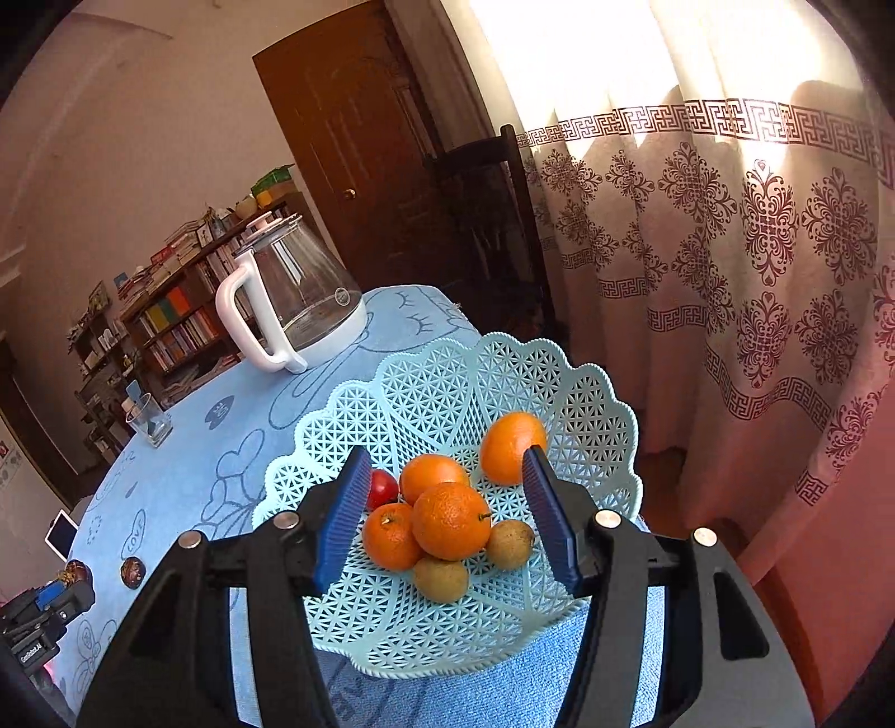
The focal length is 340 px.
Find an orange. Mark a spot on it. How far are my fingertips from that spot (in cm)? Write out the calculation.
Where the fingertips would meet: at (446, 461), depth ≈ 12.9 cm
Orange: at (510, 433), depth ≈ 18.6 cm
Ahead = object depth - fingertip depth = 18.6 - 12.9 = 5.7 cm
Right of the fingertips ≈ 3.6 cm
Down from the fingertips ≈ 0.1 cm
Total distance = √(ahead² + right² + down²) = √(5.7² + 3.6² + 0.1²) = 6.7 cm
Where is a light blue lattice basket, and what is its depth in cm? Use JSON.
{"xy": [436, 397], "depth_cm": 25.5}
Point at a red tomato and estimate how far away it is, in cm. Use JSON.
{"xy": [384, 489], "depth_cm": 20.3}
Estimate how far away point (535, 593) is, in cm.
12.3
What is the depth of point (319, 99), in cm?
140.7
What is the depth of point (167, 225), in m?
1.527
